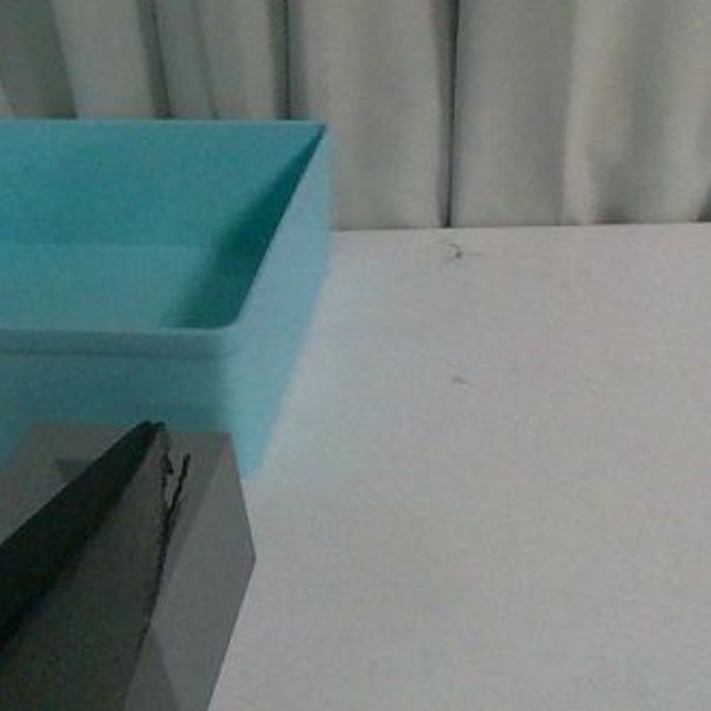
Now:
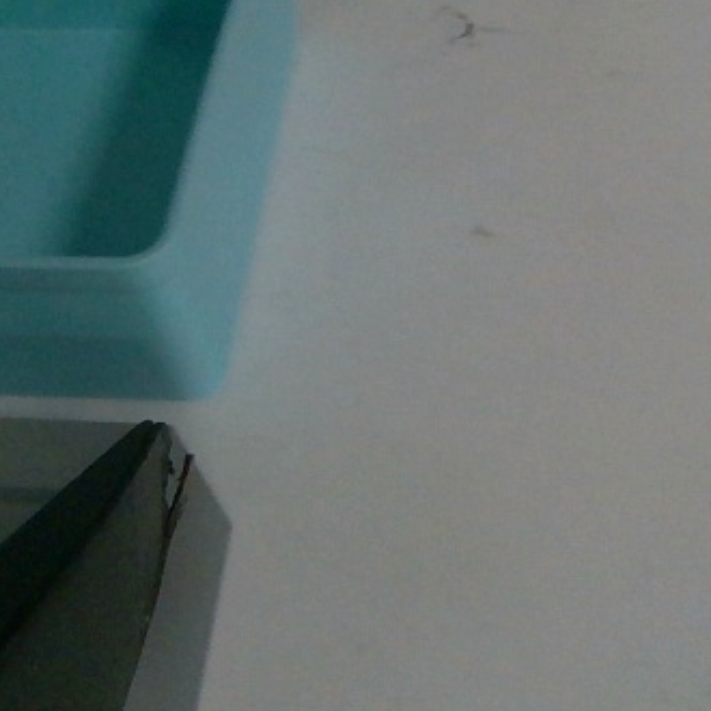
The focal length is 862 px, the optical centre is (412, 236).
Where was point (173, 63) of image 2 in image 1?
[238, 270]
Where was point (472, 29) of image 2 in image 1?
[462, 253]
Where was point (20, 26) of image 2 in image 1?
[129, 245]
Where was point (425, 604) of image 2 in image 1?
[398, 615]
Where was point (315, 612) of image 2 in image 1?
[314, 618]
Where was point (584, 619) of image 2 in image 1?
[518, 629]
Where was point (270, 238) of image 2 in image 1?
[301, 380]
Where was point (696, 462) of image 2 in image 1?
[611, 530]
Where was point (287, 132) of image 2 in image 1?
[319, 315]
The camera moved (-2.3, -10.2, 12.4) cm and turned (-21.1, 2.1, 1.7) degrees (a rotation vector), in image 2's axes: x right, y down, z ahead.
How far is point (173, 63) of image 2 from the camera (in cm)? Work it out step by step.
In image 1: (238, 270)
Lens distortion: small
Without the rotation = (238, 270) rotated by (21.1, -2.1, -1.7) degrees = (190, -53)
Parallax in y = -53 - 63 = -116 px
Pixels from centre = -53 - 236 = -289 px
Depth = (focal length * move down - pixels from centre * move ahead) / parallax = (862 * (-10.2) - (-289) * 12.4) / (-116) = (-8792.4 - (-3583.6)) / (-116) = -5208.8 / (-116) = 44.9 cm
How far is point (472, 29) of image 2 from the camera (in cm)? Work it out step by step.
In image 1: (462, 253)
Lens distortion: small
Without the rotation = (462, 253) rotated by (21.1, -2.1, -1.7) degrees = (428, -78)
Parallax in y = -78 - 29 = -107 px
Pixels from centre = -78 - 236 = -314 px
Depth = (focal length * move down - pixels from centre * move ahead) / parallax = (862 * (-10.2) - (-314) * 12.4) / (-107) = (-8792.4 - (-3893.6)) / (-107) = -4898.8 / (-107) = 45.8 cm
